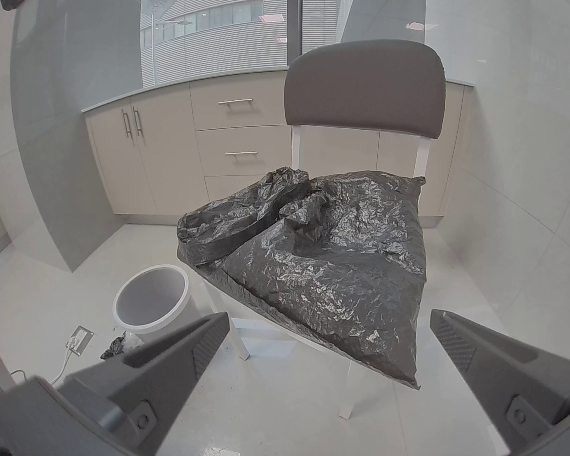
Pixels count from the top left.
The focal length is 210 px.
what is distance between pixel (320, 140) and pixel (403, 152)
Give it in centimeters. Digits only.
36.8
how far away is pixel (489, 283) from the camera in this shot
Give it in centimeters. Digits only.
58.6
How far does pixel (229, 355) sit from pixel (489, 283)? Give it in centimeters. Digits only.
97.1
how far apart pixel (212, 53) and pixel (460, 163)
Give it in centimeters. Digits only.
158.2
